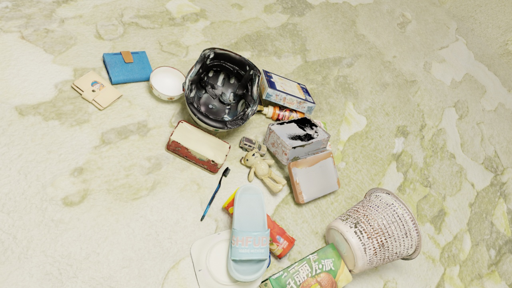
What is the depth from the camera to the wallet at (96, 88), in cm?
104.0
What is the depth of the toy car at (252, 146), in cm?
115.3
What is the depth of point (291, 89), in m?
1.258
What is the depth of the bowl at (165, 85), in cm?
112.1
